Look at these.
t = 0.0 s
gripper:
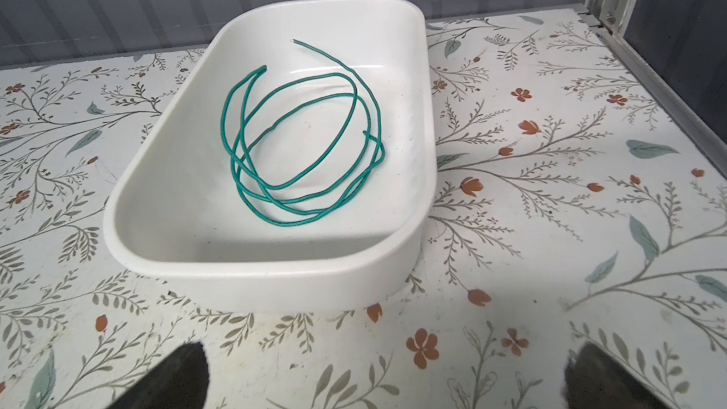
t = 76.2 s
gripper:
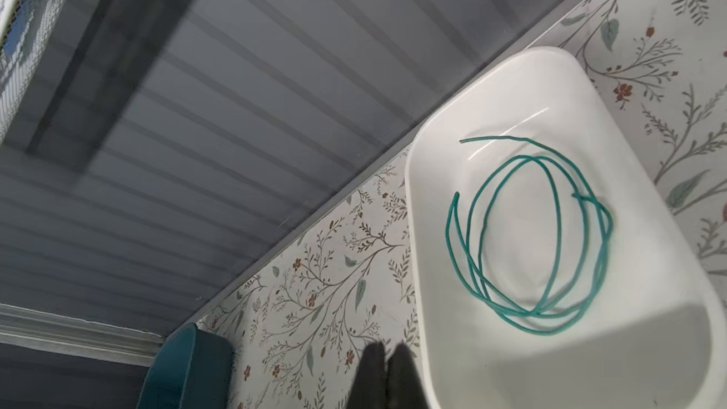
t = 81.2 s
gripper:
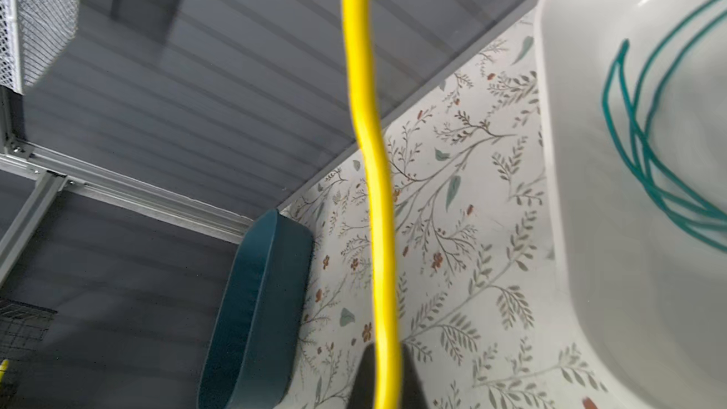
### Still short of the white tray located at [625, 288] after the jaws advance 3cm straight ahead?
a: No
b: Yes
b

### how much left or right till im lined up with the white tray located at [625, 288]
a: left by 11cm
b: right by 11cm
b

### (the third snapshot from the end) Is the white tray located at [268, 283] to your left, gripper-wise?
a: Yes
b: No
a

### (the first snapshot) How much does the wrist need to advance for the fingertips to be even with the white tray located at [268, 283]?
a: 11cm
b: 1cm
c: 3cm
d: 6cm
d

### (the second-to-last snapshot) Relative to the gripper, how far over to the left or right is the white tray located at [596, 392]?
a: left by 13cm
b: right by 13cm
b

